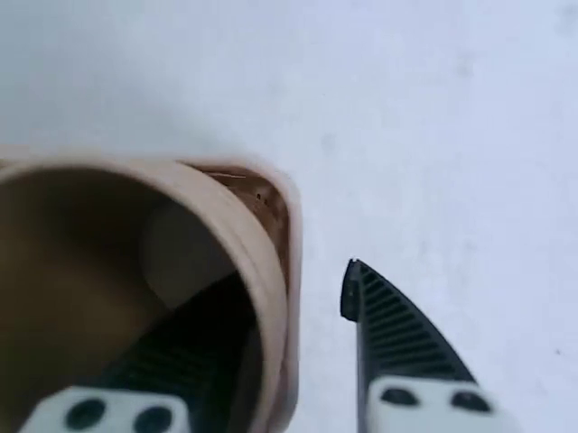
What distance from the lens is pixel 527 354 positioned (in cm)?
27.8

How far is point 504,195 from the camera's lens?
266mm

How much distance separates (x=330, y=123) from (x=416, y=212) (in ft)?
0.268

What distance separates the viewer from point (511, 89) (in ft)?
0.848

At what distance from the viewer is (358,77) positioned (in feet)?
0.848

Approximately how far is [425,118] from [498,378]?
7.20 inches

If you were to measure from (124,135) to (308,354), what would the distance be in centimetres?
18.7

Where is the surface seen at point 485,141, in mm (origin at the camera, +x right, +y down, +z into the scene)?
(128, -44, 263)

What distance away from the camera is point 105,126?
259 millimetres

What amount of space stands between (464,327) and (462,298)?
21 millimetres

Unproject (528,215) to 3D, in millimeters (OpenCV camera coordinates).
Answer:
(158, 3, 266)

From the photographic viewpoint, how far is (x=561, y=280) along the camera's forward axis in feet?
0.887

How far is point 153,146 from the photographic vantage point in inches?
10.18

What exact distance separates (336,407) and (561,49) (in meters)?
0.273

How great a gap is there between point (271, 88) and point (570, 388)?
0.285 metres

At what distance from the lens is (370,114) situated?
262 millimetres

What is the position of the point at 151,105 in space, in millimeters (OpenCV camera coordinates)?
(-83, -65, 257)

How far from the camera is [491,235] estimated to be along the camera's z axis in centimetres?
27.0
